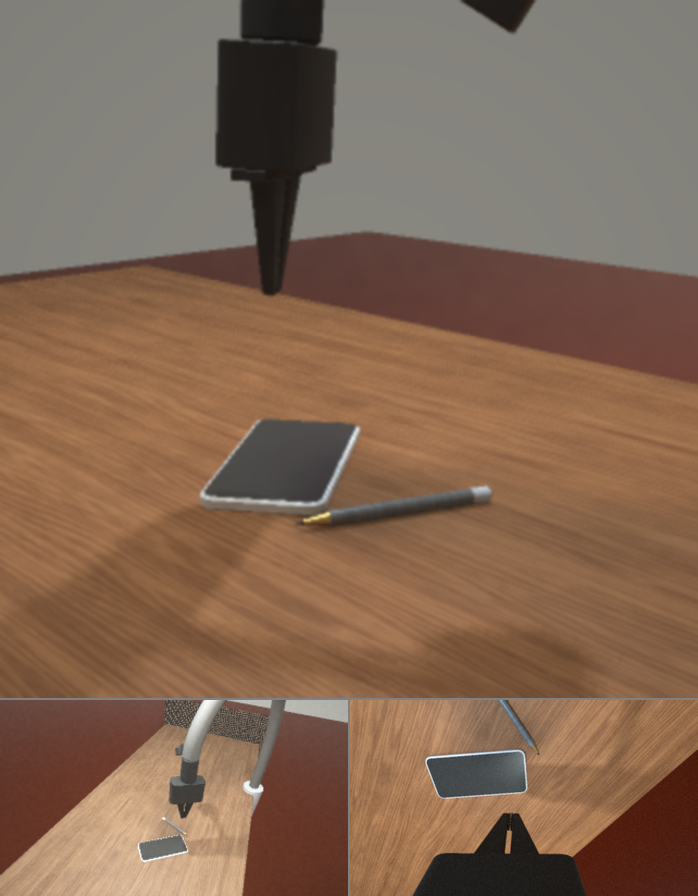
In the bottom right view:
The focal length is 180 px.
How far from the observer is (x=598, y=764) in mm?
291

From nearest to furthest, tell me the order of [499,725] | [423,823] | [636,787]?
[499,725]
[636,787]
[423,823]

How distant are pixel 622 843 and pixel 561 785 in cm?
127.1

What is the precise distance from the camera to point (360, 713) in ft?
0.812

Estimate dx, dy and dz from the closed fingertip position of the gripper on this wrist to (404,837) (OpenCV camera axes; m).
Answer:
(-0.234, 0.063, 0.183)

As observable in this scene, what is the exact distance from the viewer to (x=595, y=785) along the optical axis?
12.30 inches

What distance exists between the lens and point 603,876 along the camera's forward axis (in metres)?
1.531

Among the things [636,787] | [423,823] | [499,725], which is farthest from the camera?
[423,823]

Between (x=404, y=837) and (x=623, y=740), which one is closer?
(x=623, y=740)

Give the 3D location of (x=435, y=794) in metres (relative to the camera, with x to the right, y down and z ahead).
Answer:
(-0.158, -0.005, 0.317)

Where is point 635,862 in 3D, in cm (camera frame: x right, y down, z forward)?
(90.6, 51.8, 144.1)

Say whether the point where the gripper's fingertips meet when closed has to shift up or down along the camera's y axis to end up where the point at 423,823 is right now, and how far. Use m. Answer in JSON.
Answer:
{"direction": "down", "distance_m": 0.033}

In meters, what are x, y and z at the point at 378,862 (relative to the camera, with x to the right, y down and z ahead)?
(-0.334, 0.148, 0.408)

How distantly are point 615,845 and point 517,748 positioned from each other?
4.409ft

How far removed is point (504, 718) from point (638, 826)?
1.325 m

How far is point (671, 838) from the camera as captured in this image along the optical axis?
131.0cm

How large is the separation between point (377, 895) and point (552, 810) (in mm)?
525

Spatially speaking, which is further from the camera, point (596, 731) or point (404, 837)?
point (404, 837)

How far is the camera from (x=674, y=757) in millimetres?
287

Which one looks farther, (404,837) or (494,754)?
(404,837)

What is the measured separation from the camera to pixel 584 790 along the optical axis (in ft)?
1.041

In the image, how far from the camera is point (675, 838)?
1310 millimetres

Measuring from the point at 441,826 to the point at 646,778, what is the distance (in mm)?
388

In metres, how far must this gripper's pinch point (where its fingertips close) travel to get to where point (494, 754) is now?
0.125

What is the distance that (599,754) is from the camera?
0.283 m

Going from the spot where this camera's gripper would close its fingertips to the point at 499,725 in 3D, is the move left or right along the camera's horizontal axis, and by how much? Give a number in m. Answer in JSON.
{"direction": "left", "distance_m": 0.022}

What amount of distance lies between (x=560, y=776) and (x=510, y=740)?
103mm
